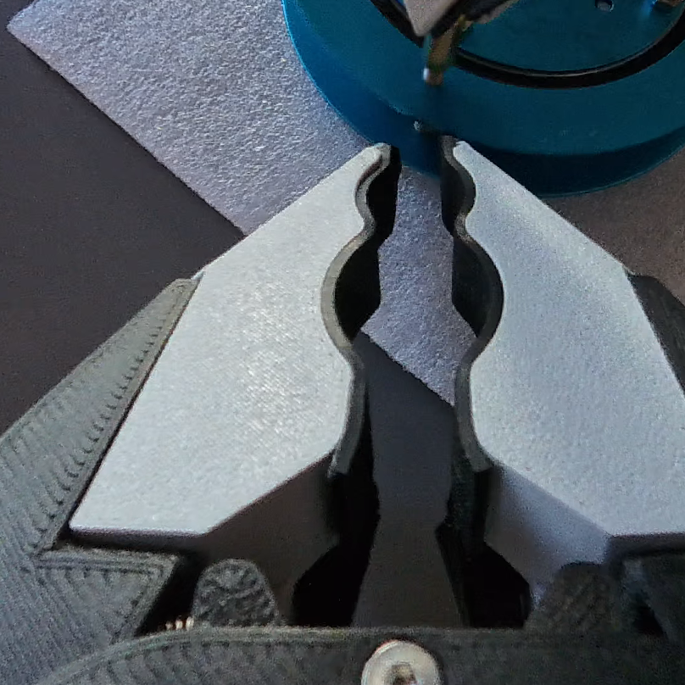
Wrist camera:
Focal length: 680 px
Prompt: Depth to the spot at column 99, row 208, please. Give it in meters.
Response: 0.160 meters

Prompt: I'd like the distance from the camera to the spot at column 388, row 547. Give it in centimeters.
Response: 14.7 centimeters

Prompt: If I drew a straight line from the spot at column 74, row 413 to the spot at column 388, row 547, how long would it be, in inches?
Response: 3.2 inches

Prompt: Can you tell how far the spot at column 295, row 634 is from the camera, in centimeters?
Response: 6.0 centimeters

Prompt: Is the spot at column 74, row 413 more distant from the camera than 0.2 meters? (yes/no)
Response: No

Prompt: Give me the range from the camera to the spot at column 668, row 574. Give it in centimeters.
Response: 6.3 centimeters

